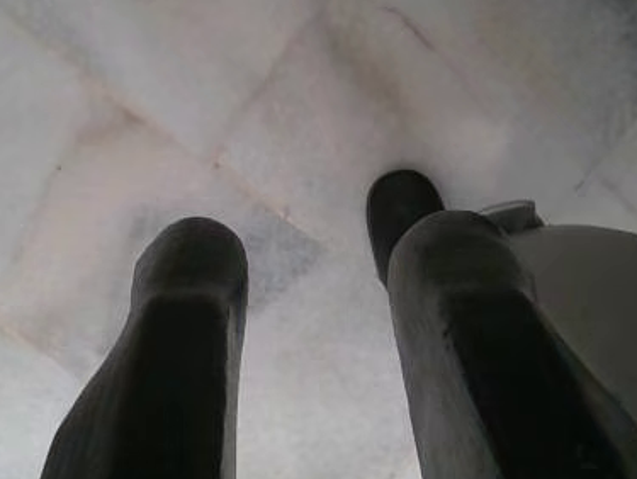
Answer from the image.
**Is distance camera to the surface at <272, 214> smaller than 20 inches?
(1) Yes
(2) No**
2

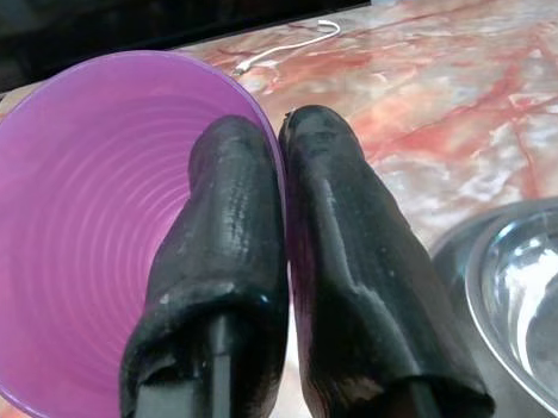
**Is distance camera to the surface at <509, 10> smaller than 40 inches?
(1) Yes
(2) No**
1

